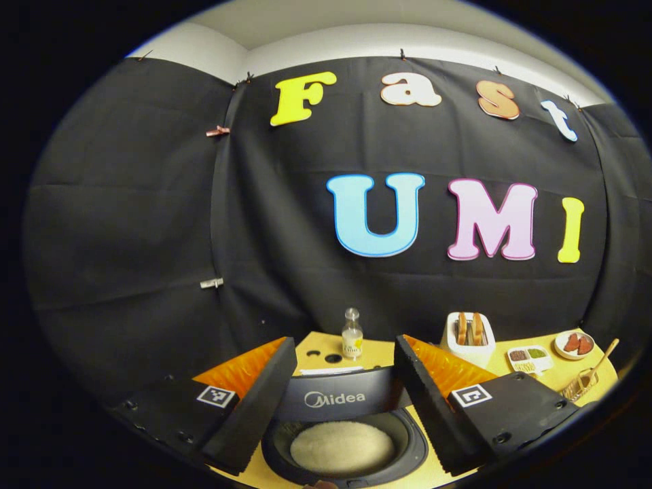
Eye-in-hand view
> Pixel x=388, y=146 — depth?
approximately 26.3 inches
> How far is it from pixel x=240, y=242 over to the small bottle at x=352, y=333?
approximately 23.9 inches
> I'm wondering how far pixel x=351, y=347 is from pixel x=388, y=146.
approximately 29.5 inches
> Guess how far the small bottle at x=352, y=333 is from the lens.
approximately 21.8 inches
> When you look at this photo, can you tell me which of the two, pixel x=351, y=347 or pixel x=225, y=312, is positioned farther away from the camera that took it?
pixel x=225, y=312
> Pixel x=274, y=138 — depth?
approximately 31.5 inches
